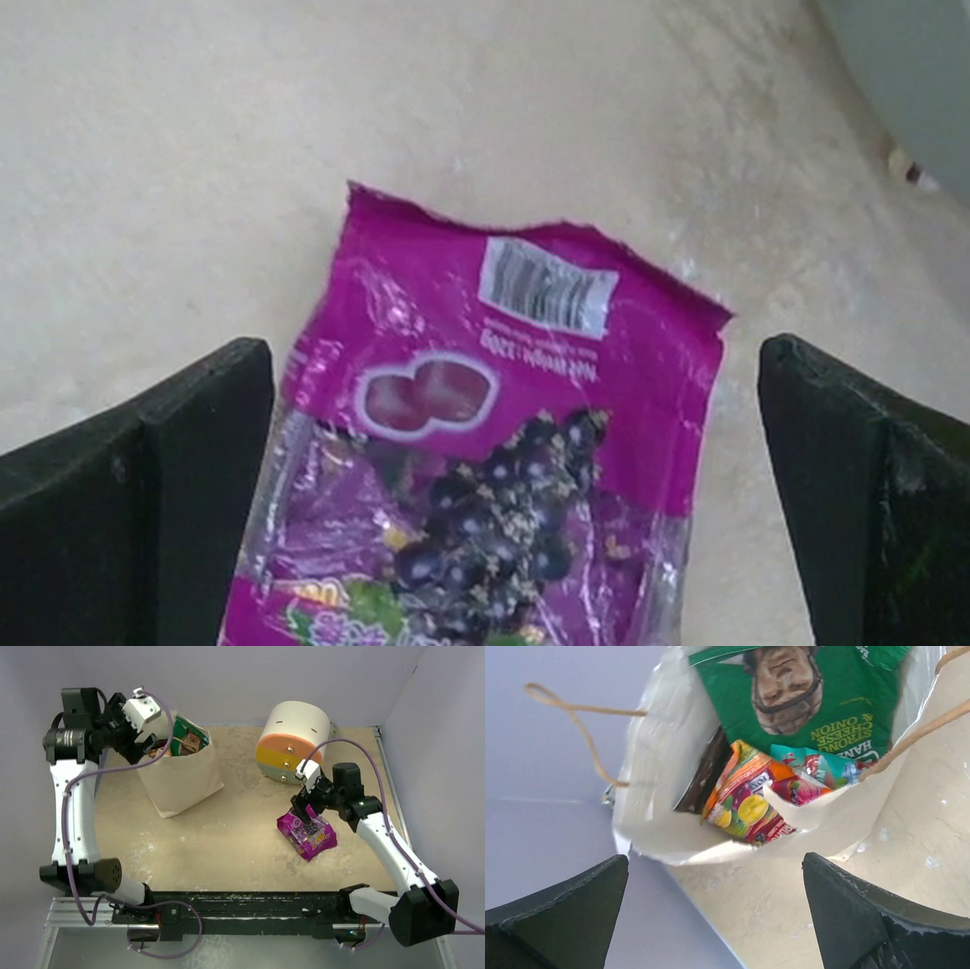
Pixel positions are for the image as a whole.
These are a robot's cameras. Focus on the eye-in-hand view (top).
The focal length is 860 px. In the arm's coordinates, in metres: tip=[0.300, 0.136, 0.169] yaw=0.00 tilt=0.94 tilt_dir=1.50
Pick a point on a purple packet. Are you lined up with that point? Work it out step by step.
Purple packet: pixel (473, 533)
Spot straight below the gripper: (486, 333)
Error right in the picture ≈ -0.003 m
Error up in the picture ≈ -0.058 m
Picture right, in the arm's axes = (cos(yaw), sin(yaw)) = (cos(0.00), sin(0.00)) = (1.000, 0.000)
Picture up, in the arm's axes = (-sin(yaw), cos(yaw)) = (0.000, 1.000)
Move = error right * picture right + error up * picture up = -0.003 * (1.000, 0.000) + (-0.058) * (0.000, 1.000) = (-0.003, -0.058) m
New position = tip + move = (0.300, 0.136) + (-0.003, -0.058) = (0.297, 0.078) m
Length of the move = sqrt((-0.003)^2 + (-0.058)^2) = 0.058 m
Lined up (within 0.02 m)? 0.058 >= 0.02, so no
